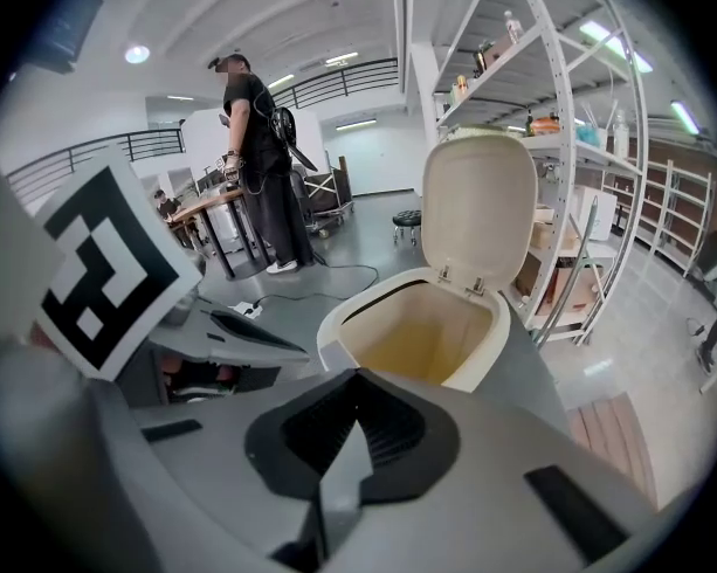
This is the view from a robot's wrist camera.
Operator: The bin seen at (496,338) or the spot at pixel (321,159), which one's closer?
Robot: The bin seen at (496,338) is the nearer one.
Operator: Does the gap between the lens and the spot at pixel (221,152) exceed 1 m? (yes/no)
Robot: yes
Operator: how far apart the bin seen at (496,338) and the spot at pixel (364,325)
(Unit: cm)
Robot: It comes to 21.9 cm.
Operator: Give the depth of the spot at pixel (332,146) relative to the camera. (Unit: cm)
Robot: Close to 434.2 cm.
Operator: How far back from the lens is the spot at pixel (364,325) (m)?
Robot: 0.334 m.
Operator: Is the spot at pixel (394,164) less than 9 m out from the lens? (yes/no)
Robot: yes
